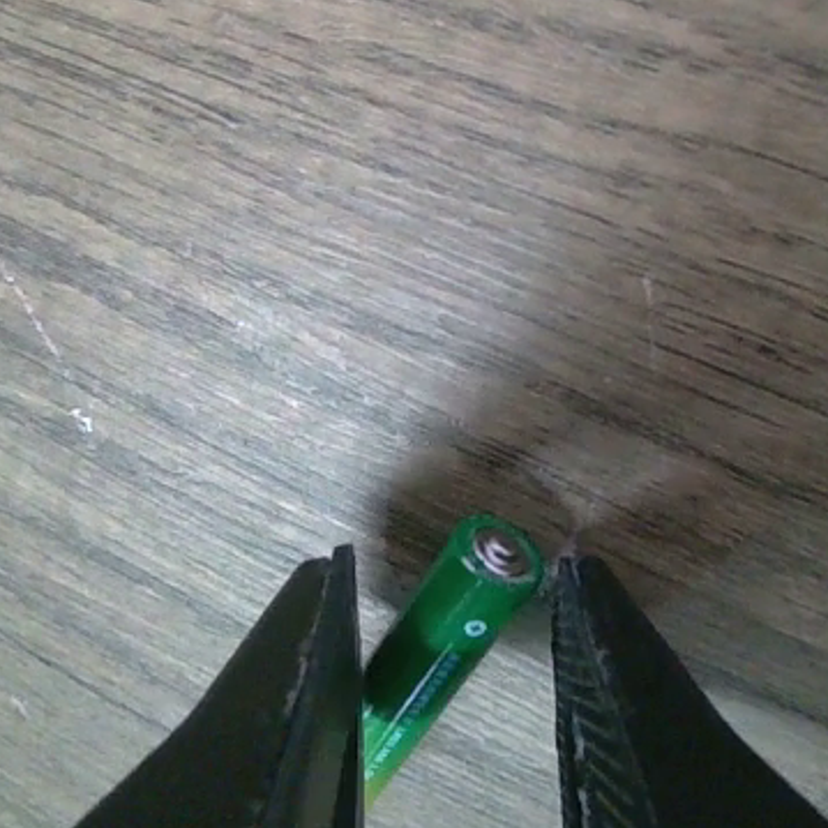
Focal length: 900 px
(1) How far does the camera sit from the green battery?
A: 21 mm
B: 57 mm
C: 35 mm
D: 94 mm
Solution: D
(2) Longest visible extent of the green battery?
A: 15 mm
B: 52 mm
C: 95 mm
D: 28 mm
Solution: D
